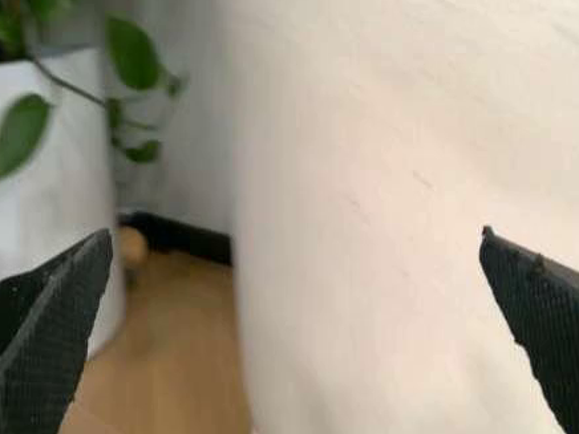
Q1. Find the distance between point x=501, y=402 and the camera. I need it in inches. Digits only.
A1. 9.6

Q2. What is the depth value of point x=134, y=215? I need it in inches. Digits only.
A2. 44.8

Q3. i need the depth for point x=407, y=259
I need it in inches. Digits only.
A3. 9.4

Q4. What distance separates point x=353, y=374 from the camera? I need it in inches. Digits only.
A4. 10.8

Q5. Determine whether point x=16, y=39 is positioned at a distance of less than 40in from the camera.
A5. Yes.

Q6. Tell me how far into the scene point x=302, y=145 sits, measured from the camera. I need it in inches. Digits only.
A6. 10.3

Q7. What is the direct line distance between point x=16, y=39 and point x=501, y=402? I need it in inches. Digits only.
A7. 26.4

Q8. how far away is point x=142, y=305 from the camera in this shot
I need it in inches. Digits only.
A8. 36.4

